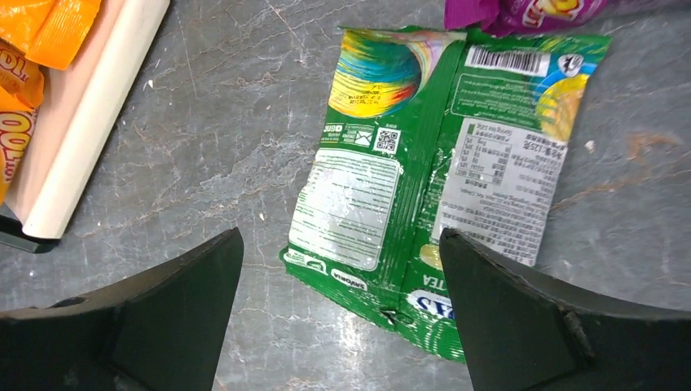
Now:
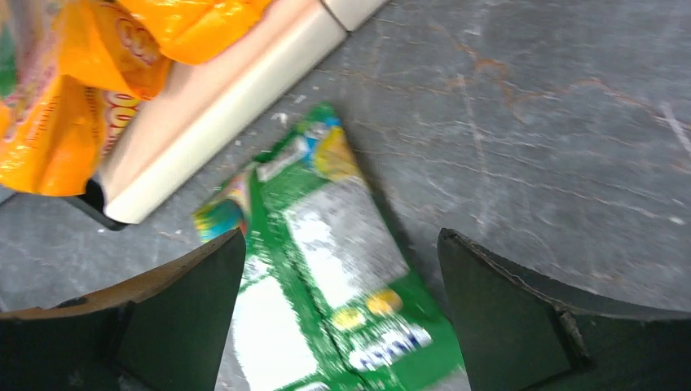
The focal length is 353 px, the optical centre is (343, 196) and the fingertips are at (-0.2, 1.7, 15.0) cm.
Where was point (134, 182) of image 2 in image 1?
[41, 191]
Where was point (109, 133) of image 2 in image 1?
[6, 156]
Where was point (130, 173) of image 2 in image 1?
[36, 188]
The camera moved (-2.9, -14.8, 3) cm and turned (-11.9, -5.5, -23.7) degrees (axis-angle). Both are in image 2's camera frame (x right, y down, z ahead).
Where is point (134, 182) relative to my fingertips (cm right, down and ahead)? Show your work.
Match in image 1: (41, 191)
Lens distortion: small
Corrected for the turn = (41, 191) rotated by (11.9, 5.5, 23.7) degrees = (120, 7)
Disparity in y = 7 - 182 = -175 px
Pixels from centre = 7 - 196 = -189 px
Depth = (focal length × move down - pixels from centre × move ahead) / disparity = (353 × (-14.8) - (-189) × 3) / (-175) = (-5224.4 - (-567)) / (-175) = -4657.4 / (-175) = 26.6 cm
Right of the camera ≈ -15.9 cm
Down from the camera ≈ -1.1 cm
Offset = (right, down, depth) - fingertips = (-15.9, -1.1, 26.6) - (-0.2, 1.7, 15.0) = (-15.7, -2.8, 11.6) cm
Between the fingers? no
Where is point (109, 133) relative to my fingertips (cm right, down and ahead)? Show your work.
Match in image 1: (6, 156)
Lens distortion: small
Corrected for the turn = (6, 156) rotated by (11.9, 5.5, 23.7) degrees = (98, -42)
Disparity in y = -42 - 133 = -175 px
Pixels from centre = -42 - 196 = -238 px
Depth = (focal length × move down - pixels from centre × move ahead) / disparity = (353 × (-14.8) - (-238) × 3) / (-175) = (-5224.4 - (-714)) / (-175) = -4510.4 / (-175) = 25.8 cm
Right of the camera ≈ -17.3 cm
Down from the camera ≈ -4.6 cm
Offset = (right, down, depth) - fingertips = (-17.3, -4.6, 25.8) - (-0.2, 1.7, 15.0) = (-17.1, -6.3, 10.8) cm
Between the fingers? no
